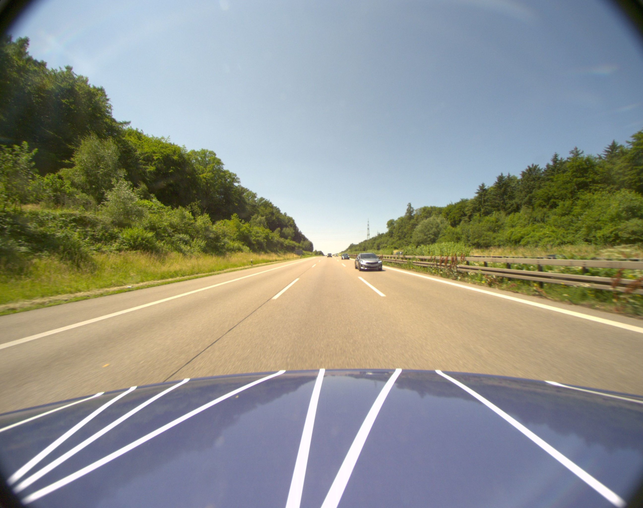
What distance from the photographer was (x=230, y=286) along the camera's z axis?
11.8 m

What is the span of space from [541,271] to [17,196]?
2411cm

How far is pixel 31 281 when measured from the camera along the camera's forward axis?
991 centimetres

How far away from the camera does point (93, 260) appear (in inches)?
529

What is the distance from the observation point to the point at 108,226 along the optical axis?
17121 millimetres

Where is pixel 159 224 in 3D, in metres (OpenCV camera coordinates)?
(-17.99, -3.48, 24.87)

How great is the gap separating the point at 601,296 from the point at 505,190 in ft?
289

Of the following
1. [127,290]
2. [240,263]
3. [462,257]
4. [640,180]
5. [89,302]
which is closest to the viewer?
[89,302]

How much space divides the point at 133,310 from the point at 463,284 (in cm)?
1310

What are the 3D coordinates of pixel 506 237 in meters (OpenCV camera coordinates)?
(35.91, -3.67, 44.04)

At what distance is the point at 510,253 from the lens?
38657mm

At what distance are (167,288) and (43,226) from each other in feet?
26.9

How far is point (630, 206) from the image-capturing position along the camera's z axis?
28.3 meters

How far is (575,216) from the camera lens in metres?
38.6

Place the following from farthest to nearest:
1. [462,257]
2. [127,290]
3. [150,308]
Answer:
[462,257], [127,290], [150,308]

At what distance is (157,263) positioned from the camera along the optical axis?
57.2ft

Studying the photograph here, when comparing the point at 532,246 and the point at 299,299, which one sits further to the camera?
the point at 532,246

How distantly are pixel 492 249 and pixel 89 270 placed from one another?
5717cm

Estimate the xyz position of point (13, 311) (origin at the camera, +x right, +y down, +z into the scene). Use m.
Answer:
(-9.57, 1.69, 6.98)

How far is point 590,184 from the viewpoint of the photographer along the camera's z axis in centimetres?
4643

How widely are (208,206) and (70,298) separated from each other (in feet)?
258

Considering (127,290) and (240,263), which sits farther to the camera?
(240,263)

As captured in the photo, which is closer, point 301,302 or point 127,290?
point 301,302
